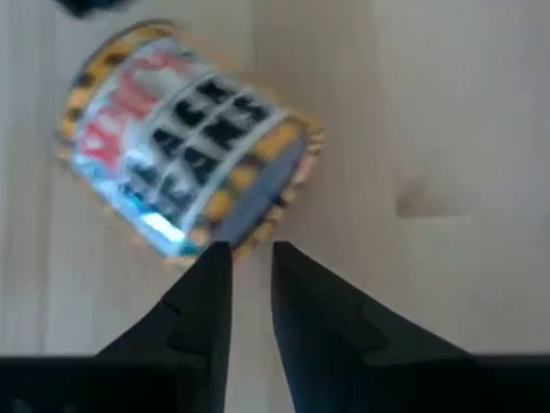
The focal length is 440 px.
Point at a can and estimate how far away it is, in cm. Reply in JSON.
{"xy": [188, 149], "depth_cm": 11.0}
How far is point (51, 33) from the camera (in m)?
0.21
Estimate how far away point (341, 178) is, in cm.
15.6
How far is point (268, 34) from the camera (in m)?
0.17
